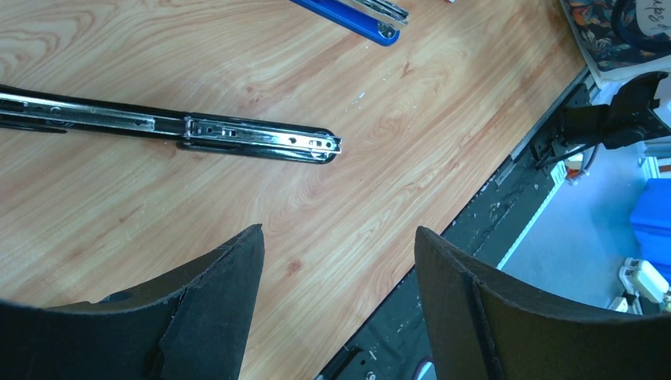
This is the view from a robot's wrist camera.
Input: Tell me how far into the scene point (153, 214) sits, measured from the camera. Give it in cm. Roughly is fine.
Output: 28 cm
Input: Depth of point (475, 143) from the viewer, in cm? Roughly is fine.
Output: 48 cm
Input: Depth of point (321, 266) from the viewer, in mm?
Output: 366 mm
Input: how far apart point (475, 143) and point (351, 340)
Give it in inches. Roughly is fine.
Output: 12 in
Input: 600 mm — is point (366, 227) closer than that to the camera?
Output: yes
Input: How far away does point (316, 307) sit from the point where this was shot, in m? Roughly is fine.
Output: 0.37 m
